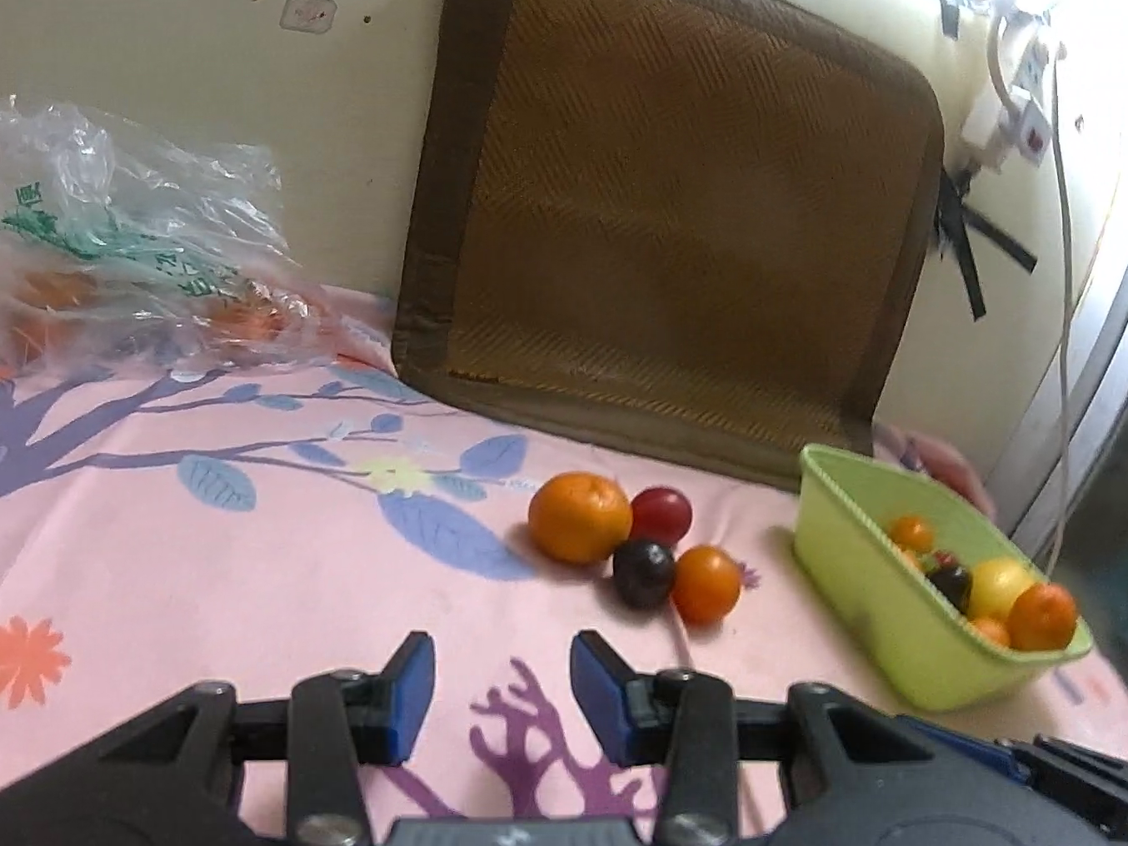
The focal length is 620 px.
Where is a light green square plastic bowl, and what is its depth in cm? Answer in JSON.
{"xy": [938, 664], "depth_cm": 20.9}
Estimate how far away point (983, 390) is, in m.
0.490
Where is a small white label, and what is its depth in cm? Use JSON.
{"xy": [304, 13], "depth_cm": 28.4}
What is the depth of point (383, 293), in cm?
40.0
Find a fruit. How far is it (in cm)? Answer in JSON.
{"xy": [577, 513], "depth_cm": 24.0}
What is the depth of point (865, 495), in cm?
34.2
